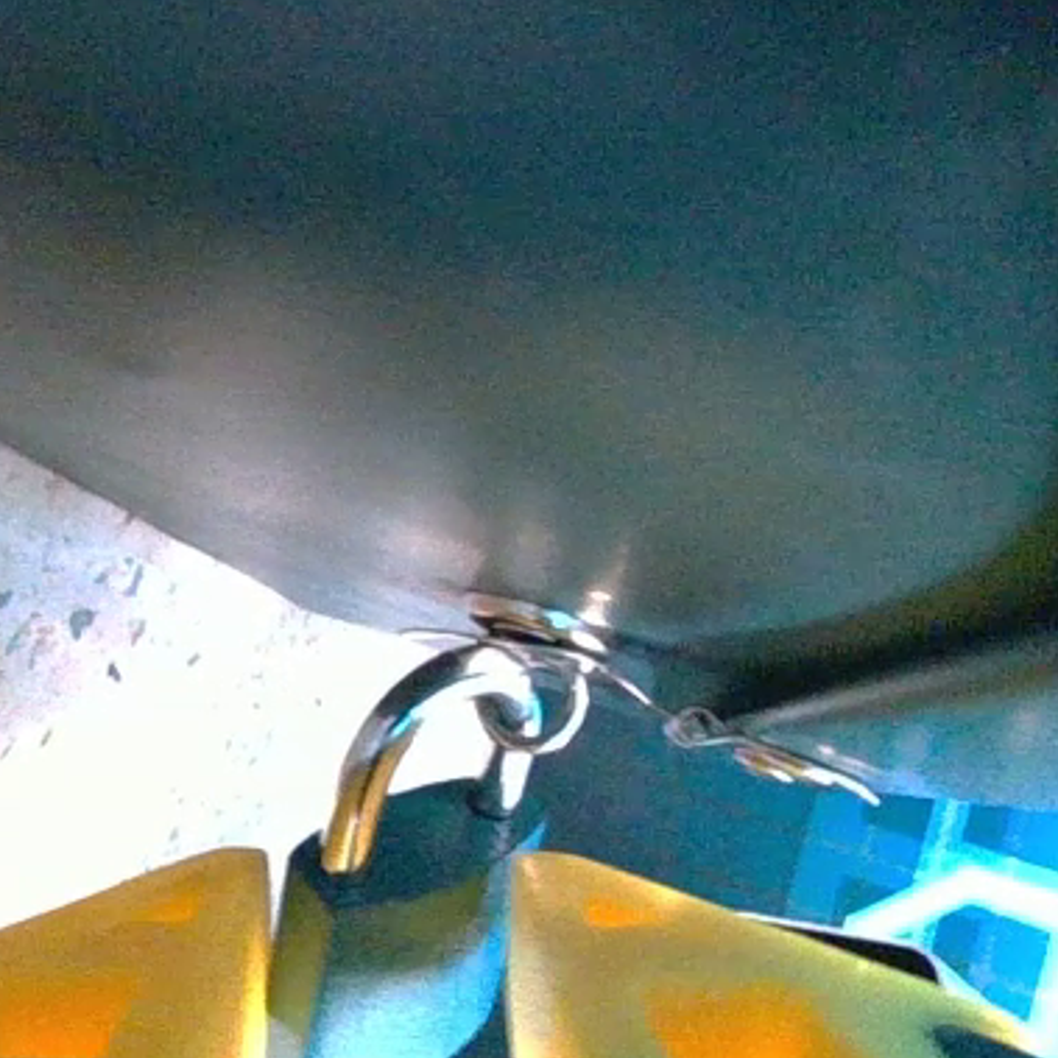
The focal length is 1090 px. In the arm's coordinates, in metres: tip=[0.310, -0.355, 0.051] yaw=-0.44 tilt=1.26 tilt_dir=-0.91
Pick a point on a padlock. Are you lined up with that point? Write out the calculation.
Padlock: pixel (392, 933)
Going straight down, the gripper lands at: (391, 905)
Gap right in the picture: about -0.004 m
Gap up in the picture: about 0.007 m (as if seen from straight overhead; perspective puts the point's pixel below the landing spot)
Picture right, in the arm's axes = (cos(yaw), sin(yaw)) = (cos(-0.44), sin(-0.44)) = (0.905, -0.426)
Picture up, in the arm's axes = (-sin(yaw), cos(yaw)) = (0.426, 0.905)
Move = gap right * picture right + gap up * picture up = -0.004 * (0.905, -0.426) + 0.007 * (0.426, 0.905) = (-0.001, 0.008) m
Goal = tip + move = (0.310, -0.355) + (-0.001, 0.008) = (0.309, -0.347) m
Distance to move = sqrt((-0.001)^2 + 0.008^2) = 0.008 m
Lined up (within 0.02 m)? 0.008 < 0.02, so yes
